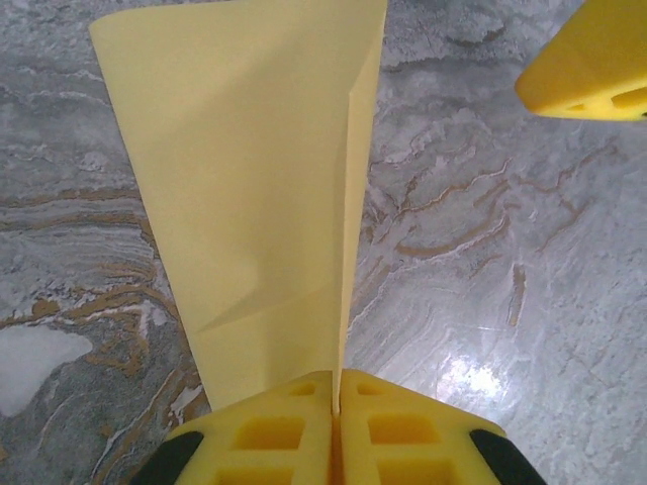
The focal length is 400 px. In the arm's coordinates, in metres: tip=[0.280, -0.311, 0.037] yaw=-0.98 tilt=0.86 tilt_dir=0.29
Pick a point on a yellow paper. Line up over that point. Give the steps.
Yellow paper: pixel (244, 98)
Going straight down, the gripper lands at: (311, 392)
Offset right in the image ≈ -0.026 m
Offset up in the image ≈ 0.089 m
Image right, in the arm's axes = (cos(yaw), sin(yaw)) = (cos(-0.98), sin(-0.98)) = (0.557, -0.830)
Image up, in the arm's axes = (-sin(yaw), cos(yaw)) = (0.830, 0.557)
Move = offset right × image right + offset up × image up = -0.026 × (0.557, -0.830) + 0.089 × (0.830, 0.557) = (0.059, 0.071) m
Goal = tip + move = (0.280, -0.311) + (0.059, 0.071) = (0.339, -0.240) m
Length of the move = √(0.059² + 0.071²) = 0.092 m
Lined up to begin with (within 0.02 m)? 0.092 ≥ 0.02, so no
